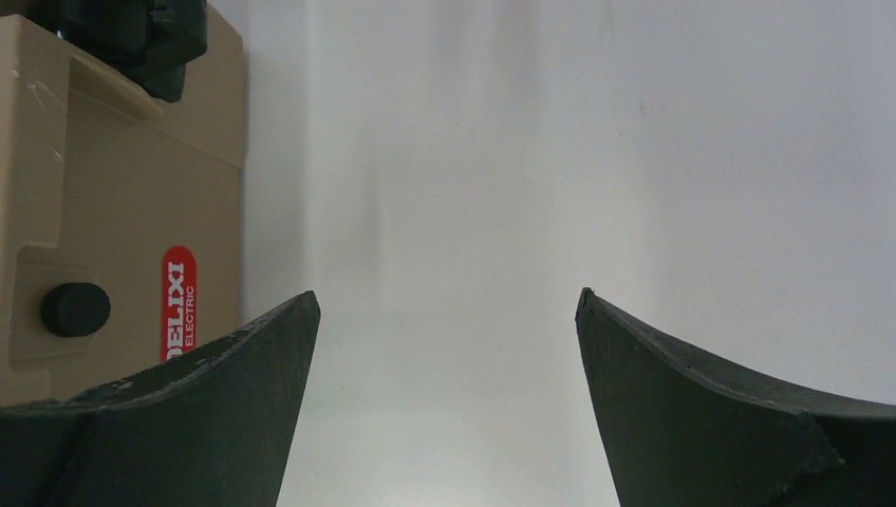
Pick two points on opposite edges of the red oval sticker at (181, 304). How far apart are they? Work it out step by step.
Physical size ≈ 2.0 cm
Edges: (162, 304), (196, 304)
Size in the image = 196 - 162 = 34 px
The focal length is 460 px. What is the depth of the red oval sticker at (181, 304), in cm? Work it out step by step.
Depth = focal length × physical size / size in the image = 460 × 2.0 / 34 = 27.1 cm
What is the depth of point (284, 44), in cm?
33.9
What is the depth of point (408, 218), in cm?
30.3
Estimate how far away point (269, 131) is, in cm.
33.2
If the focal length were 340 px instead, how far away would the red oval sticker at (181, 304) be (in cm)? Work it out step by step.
Depth = focal length × physical size / size in the image = 340 × 2.0 / 34 = 20.0 cm
